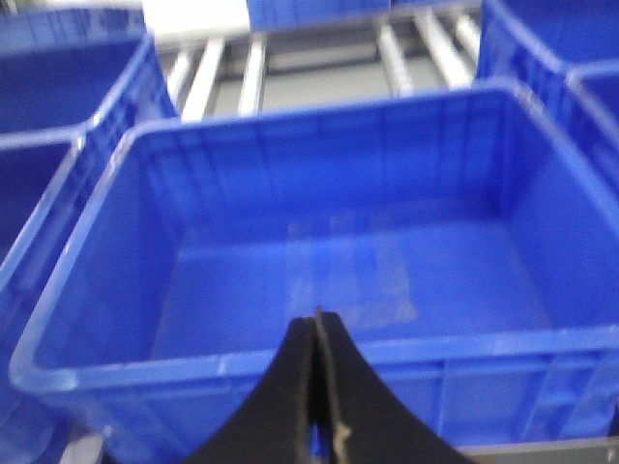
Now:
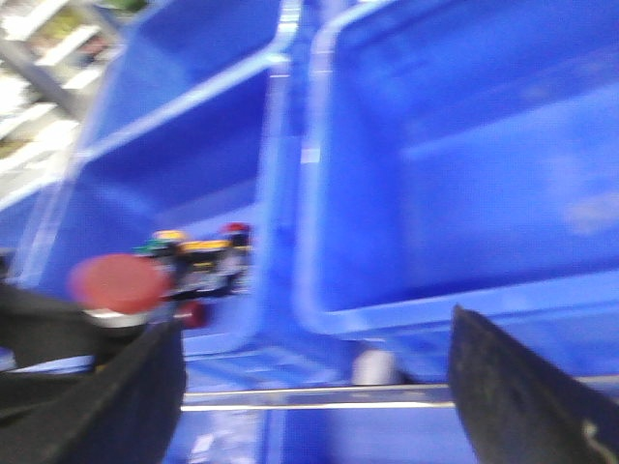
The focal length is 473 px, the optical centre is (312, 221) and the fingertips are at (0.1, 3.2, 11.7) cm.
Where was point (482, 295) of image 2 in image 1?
[202, 362]
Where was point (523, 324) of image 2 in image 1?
[230, 393]
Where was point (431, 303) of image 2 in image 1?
[152, 368]
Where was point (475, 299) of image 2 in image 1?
[195, 365]
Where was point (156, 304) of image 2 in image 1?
out of view
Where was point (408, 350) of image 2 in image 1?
[120, 426]
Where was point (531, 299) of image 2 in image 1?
[243, 367]
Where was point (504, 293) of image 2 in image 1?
[222, 361]
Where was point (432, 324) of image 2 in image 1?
[144, 389]
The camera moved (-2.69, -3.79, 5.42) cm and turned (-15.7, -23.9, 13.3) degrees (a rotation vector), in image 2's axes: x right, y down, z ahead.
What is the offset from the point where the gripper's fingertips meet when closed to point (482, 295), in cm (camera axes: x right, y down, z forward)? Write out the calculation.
Same point in image 1: (202, 362)
Lens distortion: small
Corrected for the turn = (202, 362) rotated by (15.7, 23.9, -13.3) degrees = (421, 226)
Parallax in y = 226 - 295 = -69 px
Pixels from centre = 226 - 221 = 5 px
Depth = (focal length * move down - pixels from centre * move ahead) / parallax = (473 * (-3.79) - 5 * 5.42) / (-69) = (-1792.67 - 27.1) / (-69) = -1819.77 / (-69) = 26.4 cm
Right of the camera = (x - centre x) * depth / focal length = (482 - 312) * 26.4 / 473 = 9.5 cm
Down from the camera = (y - centre y) * depth / focal length = (295 - 221) * 26.4 / 473 = 4.1 cm
Offset = (right, down, depth) - fingertips = (9.5, 4.1, 26.4) - (0.1, 3.2, 11.7) = (9.4, 0.9, 14.7) cm
Would closing now pinch that exact spot? no
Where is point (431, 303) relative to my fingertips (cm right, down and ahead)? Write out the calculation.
Same point in image 1: (152, 368)
Lens distortion: small
Corrected for the turn = (152, 368) rotated by (15.7, 23.9, -13.3) degrees = (377, 238)
Parallax in y = 238 - 303 = -65 px
Pixels from centre = 238 - 221 = 17 px
Depth = (focal length * move down - pixels from centre * move ahead) / parallax = (473 * (-3.79) - 17 * 5.42) / (-65) = (-1792.67 - 92.14) / (-65) = -1884.81 / (-65) = 29.0 cm
Right of the camera = (x - centre x) * depth / focal length = (431 - 312) * 29.0 / 473 = 7.3 cm
Down from the camera = (y - centre y) * depth / focal length = (303 - 221) * 29.0 / 473 = 5.0 cm
Offset = (right, down, depth) - fingertips = (7.3, 5.0, 29.0) - (0.1, 3.2, 11.7) = (7.2, 1.8, 17.3) cm
Would closing now pinch that exact spot? no
